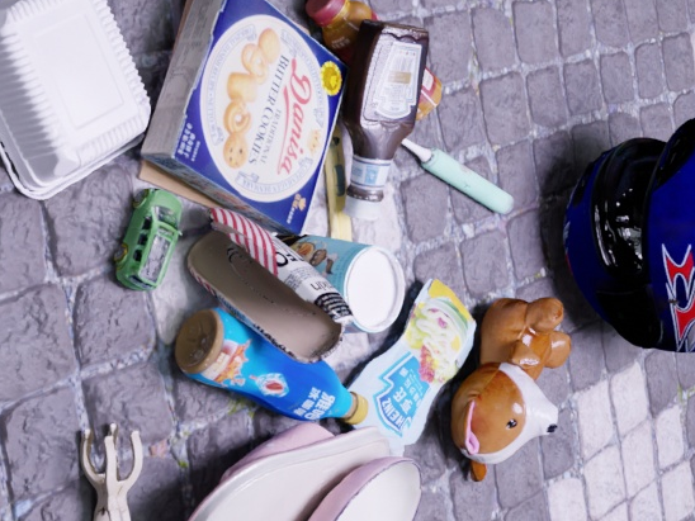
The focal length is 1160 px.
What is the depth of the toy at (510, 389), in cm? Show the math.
Opposite edges: (514, 298), (480, 481)
True size ≈ 20.5 cm
Size in the image = √((514 − 480)² + (481 − 298)²) = 186 px
Distance = focal length × true size ÷ size in the image = 1160 × 20.5 ÷ 186 = 127.8 cm
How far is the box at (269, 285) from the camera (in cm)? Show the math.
Opposite edges: (203, 235), (337, 347)
True size ≈ 15.4 cm
Size in the image = √((337 − 203)² + (347 − 235)²) = 175 px
Distance = focal length × true size ÷ size in the image = 1160 × 15.4 ÷ 175 = 102.1 cm
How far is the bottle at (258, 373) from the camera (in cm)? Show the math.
Opposite edges: (178, 328), (362, 422)
True size ≈ 19.2 cm
Size in the image = √((362 − 178)² + (422 − 328)²) = 207 px
Distance = focal length × true size ÷ size in the image = 1160 × 19.2 ÷ 207 = 107.6 cm
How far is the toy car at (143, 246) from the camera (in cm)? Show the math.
Opposite edges: (165, 190), (132, 290)
True size ≈ 9.1 cm
Size in the image = √((165 − 132)² + (290 − 190)²) = 105 px
Distance = focal length × true size ÷ size in the image = 1160 × 9.1 ÷ 105 = 100.5 cm
